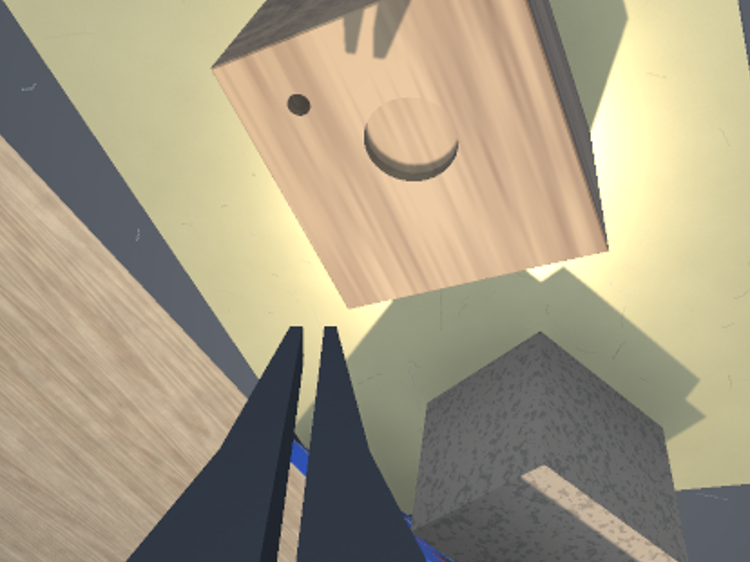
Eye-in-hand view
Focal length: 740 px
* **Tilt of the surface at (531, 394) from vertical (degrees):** 0°
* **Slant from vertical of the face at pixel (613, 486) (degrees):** 0°
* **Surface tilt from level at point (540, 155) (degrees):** 0°
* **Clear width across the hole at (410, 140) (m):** 0.024 meters
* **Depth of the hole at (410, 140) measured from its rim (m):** 0.004 meters
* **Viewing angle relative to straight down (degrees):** 41°
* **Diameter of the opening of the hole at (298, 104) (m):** 0.006 meters
